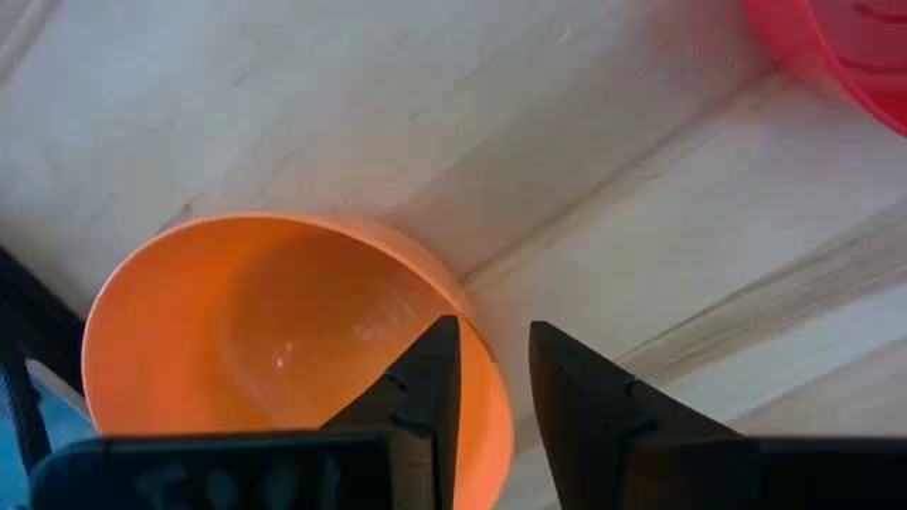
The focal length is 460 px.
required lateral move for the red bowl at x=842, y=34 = right
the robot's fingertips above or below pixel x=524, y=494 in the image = above
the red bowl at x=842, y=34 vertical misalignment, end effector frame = up 7.0 cm
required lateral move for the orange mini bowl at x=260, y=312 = left
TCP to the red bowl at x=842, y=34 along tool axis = 3.6 cm
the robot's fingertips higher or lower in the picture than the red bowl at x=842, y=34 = lower
